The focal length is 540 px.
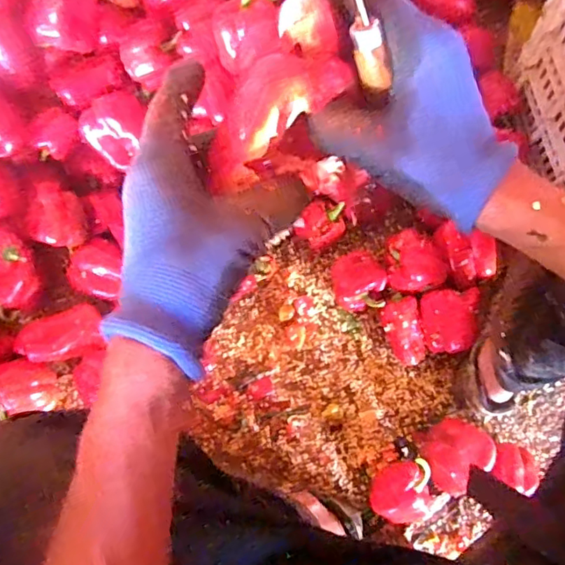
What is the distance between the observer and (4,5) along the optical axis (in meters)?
0.70

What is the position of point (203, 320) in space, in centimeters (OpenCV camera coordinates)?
(-3.9, 2.1, 27.7)

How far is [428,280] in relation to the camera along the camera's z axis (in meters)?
0.73

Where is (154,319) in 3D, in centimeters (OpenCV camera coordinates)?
(-6.1, 2.0, 26.7)

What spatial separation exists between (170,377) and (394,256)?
0.53 meters

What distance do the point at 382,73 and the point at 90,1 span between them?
1.974ft

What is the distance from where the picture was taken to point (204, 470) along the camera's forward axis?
0.39 metres

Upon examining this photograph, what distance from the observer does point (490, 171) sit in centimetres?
28.7

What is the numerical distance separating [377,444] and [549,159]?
1.600ft

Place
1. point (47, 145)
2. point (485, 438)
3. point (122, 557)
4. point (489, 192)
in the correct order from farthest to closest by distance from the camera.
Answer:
point (47, 145) → point (485, 438) → point (489, 192) → point (122, 557)

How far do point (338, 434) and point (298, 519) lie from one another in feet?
1.21

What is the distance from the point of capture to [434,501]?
71.3cm

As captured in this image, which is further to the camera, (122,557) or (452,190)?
(452,190)

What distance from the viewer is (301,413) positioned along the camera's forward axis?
0.78 metres

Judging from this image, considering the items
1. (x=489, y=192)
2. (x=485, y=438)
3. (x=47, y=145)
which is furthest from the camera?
(x=47, y=145)

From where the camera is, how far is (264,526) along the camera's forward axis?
15.41 inches

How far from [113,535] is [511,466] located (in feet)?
1.94

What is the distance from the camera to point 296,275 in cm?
82.0

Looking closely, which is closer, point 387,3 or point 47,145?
point 387,3

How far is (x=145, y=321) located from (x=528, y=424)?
26.59 inches

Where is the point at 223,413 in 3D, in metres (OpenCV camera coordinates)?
(-0.082, 0.194, 0.780)

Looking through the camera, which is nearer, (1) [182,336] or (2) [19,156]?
(1) [182,336]

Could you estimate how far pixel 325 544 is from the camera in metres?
0.40
